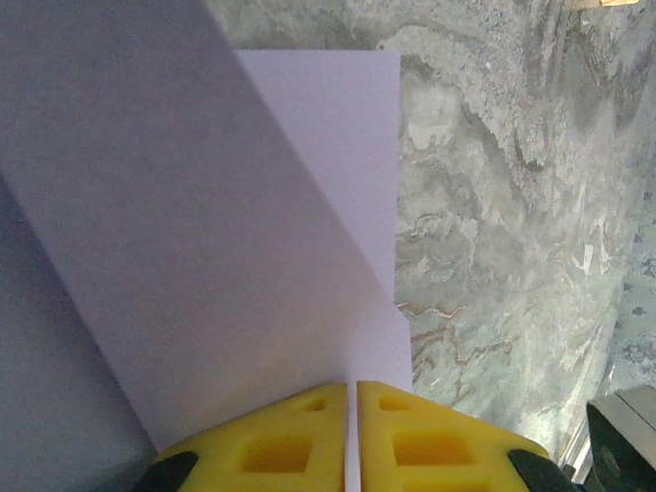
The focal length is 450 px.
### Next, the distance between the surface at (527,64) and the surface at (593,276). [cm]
Straight line: 23.1 centimeters.

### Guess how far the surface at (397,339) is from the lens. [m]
The depth is 0.110 meters.

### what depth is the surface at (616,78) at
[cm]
Close to 24.3 centimeters.

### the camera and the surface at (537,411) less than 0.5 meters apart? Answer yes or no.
yes

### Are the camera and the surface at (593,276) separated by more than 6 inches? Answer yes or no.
yes

